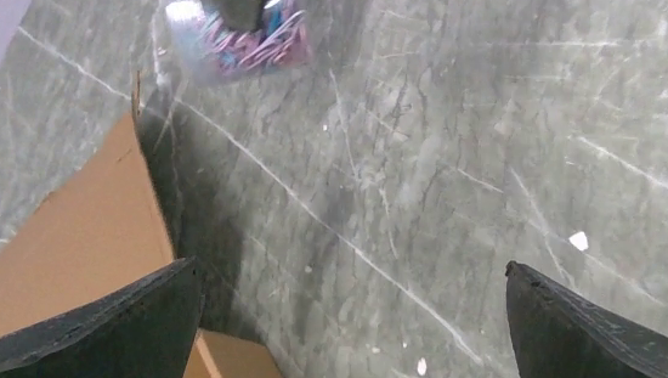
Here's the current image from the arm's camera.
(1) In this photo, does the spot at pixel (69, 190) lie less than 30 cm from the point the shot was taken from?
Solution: no
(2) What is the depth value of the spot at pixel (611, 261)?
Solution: 25.0 cm
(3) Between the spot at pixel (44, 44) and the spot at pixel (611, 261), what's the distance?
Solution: 58.7 cm
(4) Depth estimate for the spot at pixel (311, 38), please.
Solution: 40.1 cm
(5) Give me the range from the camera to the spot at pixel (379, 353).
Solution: 29.1 cm
